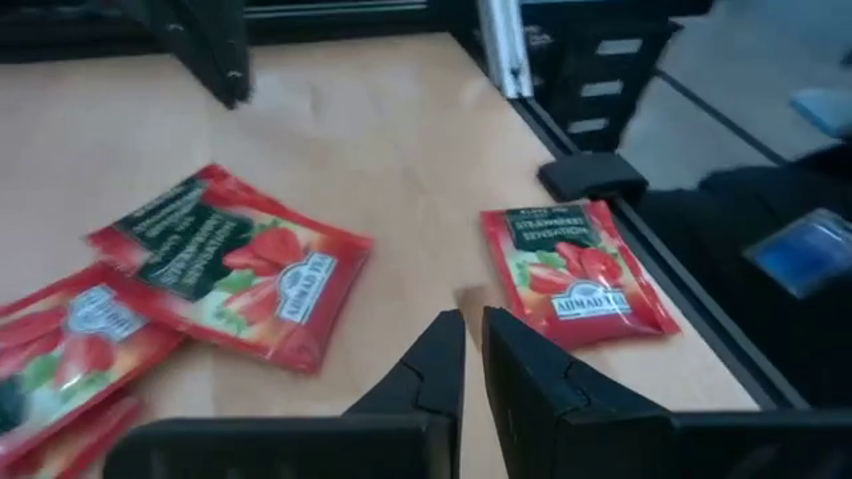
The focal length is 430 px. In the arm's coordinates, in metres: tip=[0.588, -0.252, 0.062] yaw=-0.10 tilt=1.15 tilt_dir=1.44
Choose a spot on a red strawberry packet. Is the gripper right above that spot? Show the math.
Red strawberry packet: at (581, 293)
Spot straight below the gripper: (447, 412)
Error right in the picture: about 0.056 m
Error up in the picture: about 0.048 m
Picture right, in the arm's axes = (cos(yaw), sin(yaw)) = (cos(-0.10), sin(-0.10)) = (0.995, -0.100)
Picture up, in the arm's axes = (-sin(yaw), cos(yaw)) = (0.100, 0.995)
Move = error right * picture right + error up * picture up = 0.056 * (0.995, -0.100) + 0.048 * (0.100, 0.995) = (0.061, 0.042) m
New position = tip + move = (0.588, -0.252) + (0.061, 0.042) = (0.649, -0.210) m
Distance to move = sqrt(0.061^2 + 0.042^2) = 0.074 m
Lined up (within 0.02 m)? 0.074 >= 0.02, so no
